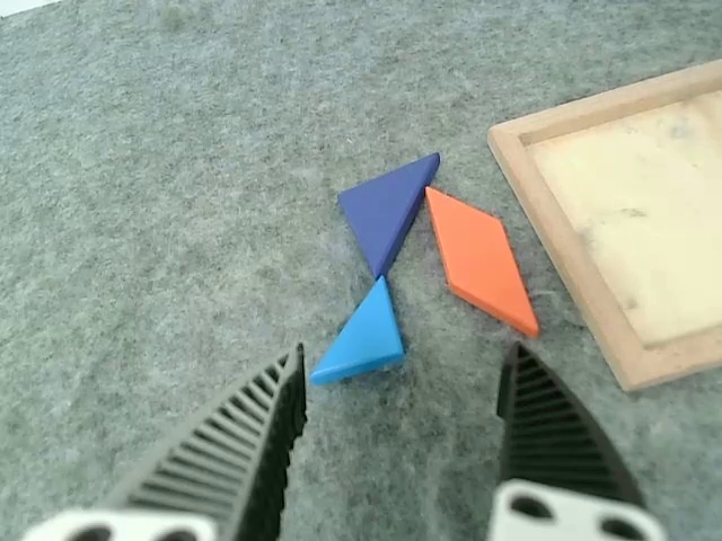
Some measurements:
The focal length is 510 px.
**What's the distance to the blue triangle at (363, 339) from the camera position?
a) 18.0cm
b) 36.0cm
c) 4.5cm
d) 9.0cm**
a) 18.0cm

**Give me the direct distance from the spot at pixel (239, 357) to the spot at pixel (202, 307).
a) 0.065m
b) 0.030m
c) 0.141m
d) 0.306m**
b) 0.030m

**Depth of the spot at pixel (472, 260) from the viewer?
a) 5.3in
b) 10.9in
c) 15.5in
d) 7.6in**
d) 7.6in

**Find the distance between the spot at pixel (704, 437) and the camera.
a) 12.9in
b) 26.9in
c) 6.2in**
c) 6.2in

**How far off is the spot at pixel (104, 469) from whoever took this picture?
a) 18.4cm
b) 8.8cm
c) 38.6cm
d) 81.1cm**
a) 18.4cm

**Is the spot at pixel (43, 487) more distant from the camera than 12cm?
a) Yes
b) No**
a) Yes

